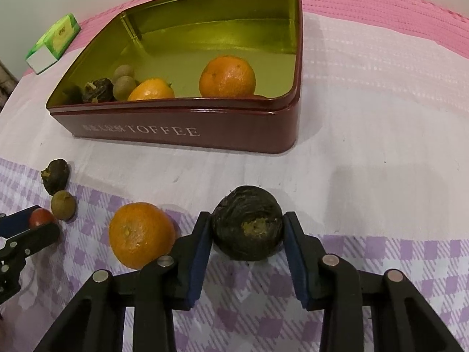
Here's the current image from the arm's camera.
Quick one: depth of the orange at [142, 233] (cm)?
It's about 10.5 centimeters away.

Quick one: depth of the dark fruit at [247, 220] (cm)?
It's about 10.6 centimeters away.

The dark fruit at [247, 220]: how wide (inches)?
It's about 1.4 inches across.

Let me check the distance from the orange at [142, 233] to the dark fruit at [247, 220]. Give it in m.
Just about 0.056 meters.

